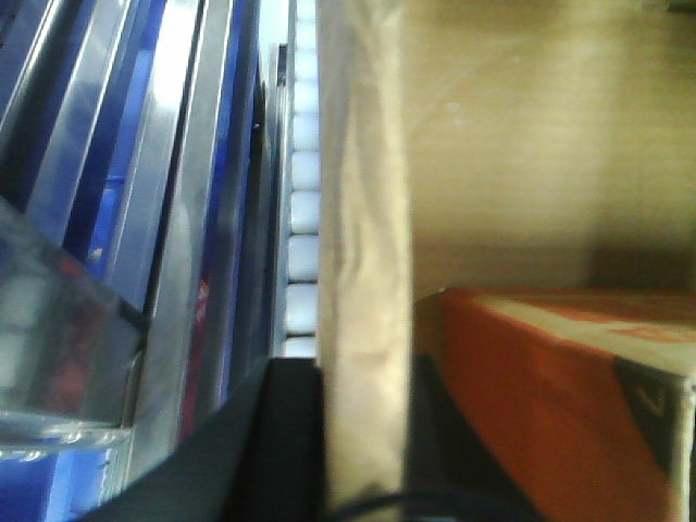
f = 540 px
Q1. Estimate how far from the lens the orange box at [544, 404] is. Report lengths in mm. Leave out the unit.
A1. 182

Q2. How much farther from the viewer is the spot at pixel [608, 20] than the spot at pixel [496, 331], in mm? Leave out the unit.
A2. 52

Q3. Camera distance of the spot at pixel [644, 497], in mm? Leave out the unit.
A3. 136

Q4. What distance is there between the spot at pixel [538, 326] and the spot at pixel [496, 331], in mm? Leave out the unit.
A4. 32

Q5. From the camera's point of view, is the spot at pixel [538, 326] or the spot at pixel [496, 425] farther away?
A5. spot at pixel [496, 425]

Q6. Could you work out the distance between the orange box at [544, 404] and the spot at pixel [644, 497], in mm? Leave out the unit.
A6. 47

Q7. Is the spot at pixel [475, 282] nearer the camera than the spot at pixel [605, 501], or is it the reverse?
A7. spot at pixel [605, 501]

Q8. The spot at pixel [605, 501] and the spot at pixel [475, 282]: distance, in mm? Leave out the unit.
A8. 128

